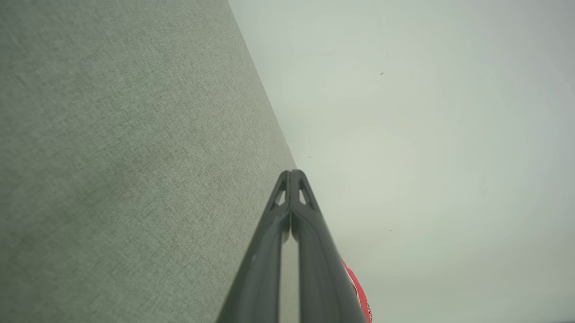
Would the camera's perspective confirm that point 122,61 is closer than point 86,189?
No

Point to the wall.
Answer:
[426, 134]

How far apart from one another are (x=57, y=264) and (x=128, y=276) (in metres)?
0.039

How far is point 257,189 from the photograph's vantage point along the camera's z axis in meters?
0.308

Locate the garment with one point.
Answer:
[356, 286]

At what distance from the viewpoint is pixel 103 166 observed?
0.433 feet

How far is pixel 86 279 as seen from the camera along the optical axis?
4.40 inches

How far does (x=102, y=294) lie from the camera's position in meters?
0.118

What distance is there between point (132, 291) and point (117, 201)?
58mm

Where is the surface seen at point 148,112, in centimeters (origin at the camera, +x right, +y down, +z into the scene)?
(-11.4, -4.8, 17.4)

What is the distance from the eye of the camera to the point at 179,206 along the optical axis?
0.595 feet

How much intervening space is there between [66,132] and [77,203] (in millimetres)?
41

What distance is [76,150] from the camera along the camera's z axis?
0.120 metres

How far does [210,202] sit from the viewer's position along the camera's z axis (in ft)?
0.722

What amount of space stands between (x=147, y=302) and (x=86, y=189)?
82mm

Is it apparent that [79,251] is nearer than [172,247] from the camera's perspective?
Yes

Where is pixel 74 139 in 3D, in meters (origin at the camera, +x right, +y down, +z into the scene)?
(-0.125, -0.019, 0.120)

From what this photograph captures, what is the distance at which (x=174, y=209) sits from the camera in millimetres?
175

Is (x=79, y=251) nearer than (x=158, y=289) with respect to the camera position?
Yes
